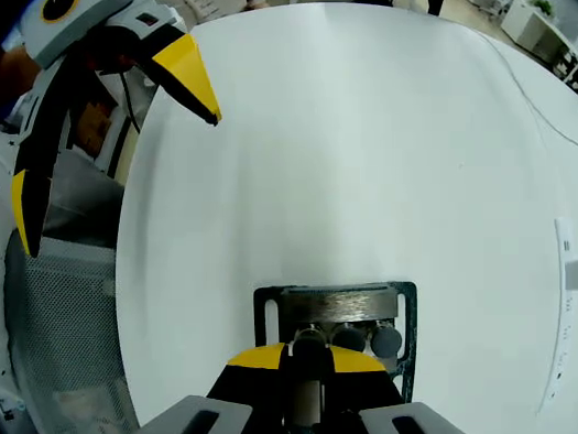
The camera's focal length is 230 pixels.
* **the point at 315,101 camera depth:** 23.7cm
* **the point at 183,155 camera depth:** 24.2cm
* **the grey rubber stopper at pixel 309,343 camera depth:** 11.6cm
